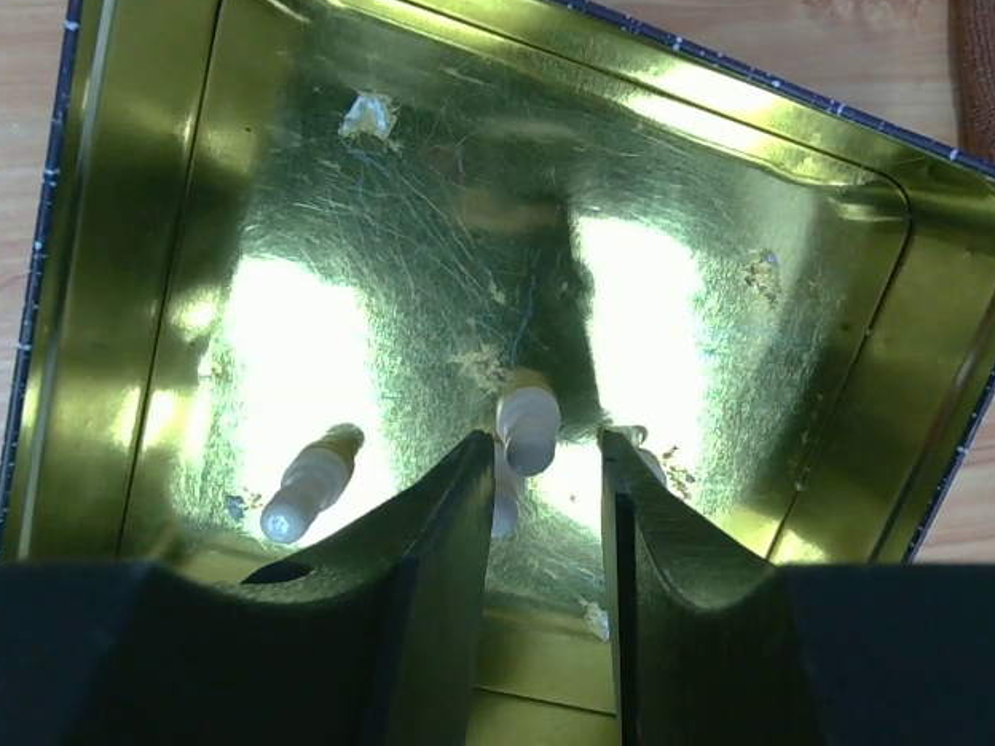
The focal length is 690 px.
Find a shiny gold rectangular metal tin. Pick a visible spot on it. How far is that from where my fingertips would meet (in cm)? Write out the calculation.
Where the fingertips would meet: pixel (546, 449), depth ≈ 14.9 cm
Shiny gold rectangular metal tin: pixel (291, 284), depth ≈ 16.4 cm
Forward = object depth - fingertip depth = 16.4 - 14.9 = 1.5 cm
Right of the fingertips ≈ -6.2 cm
Down from the fingertips ≈ -3.7 cm
Distance = √(forward² + right² + down²) = √(1.5² + (-6.2)² + (-3.7)²) = 7.4 cm
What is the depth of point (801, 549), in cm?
18.3
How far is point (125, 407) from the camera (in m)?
0.155
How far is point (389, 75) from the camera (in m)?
0.153
